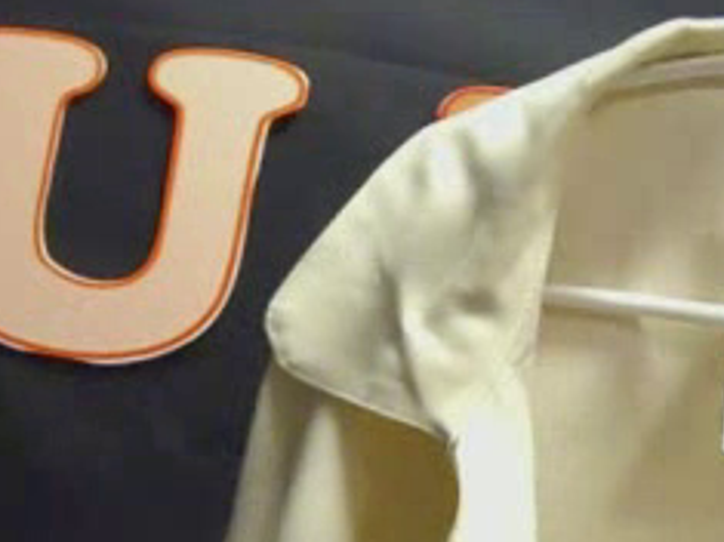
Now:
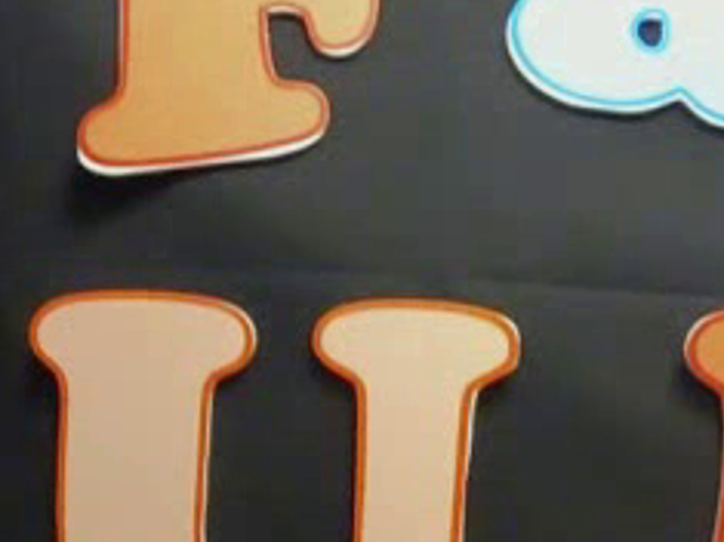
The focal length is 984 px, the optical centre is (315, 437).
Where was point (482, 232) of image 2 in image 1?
[298, 13]
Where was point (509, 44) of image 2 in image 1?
out of view
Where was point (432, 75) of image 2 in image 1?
out of view
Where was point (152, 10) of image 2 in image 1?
out of view
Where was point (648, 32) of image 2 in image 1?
out of view
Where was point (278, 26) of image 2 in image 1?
out of view
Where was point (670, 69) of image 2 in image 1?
out of view
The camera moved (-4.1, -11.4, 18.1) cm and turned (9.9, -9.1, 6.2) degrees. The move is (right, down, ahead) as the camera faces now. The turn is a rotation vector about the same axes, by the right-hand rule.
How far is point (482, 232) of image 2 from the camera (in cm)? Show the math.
In image 1: (298, 13)
Lens distortion: too large to triangulate
Depth by eye ~ 66.4 cm
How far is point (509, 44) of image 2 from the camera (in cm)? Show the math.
In image 1: out of view, so can't triangulate
Depth by eye ~ 67.2 cm
